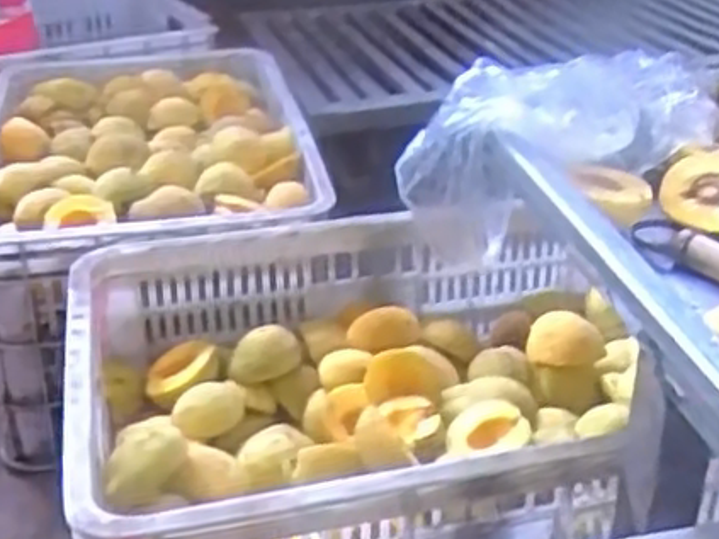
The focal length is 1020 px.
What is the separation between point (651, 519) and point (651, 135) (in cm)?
25.9

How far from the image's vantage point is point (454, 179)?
0.73m

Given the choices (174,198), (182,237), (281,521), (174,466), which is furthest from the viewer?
(174,198)

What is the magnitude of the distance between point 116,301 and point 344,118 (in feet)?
2.75

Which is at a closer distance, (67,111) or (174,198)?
(174,198)

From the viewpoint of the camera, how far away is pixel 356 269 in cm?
99.3

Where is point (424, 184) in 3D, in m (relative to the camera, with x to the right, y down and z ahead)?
(0.048, -0.063, 0.749)

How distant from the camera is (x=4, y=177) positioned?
1115 mm

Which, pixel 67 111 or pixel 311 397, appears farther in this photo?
pixel 67 111

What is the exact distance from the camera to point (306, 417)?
0.87 m

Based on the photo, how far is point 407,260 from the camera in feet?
3.27

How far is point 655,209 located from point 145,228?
1.654 feet

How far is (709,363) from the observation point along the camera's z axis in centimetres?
46.2

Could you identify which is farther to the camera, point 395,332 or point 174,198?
point 174,198

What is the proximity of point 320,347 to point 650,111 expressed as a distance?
1.230 feet

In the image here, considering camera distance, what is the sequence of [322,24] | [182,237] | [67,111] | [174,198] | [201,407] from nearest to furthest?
[201,407] < [182,237] < [174,198] < [67,111] < [322,24]

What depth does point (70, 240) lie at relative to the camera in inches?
38.36

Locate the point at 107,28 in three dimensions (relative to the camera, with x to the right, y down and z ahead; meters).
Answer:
(-0.525, -0.503, 2.099)

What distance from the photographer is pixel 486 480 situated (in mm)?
663

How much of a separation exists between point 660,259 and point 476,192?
156mm

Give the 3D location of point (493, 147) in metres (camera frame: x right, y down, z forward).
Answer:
(0.094, -0.086, 0.708)

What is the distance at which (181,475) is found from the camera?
77.1 centimetres

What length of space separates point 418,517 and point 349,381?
0.20 metres
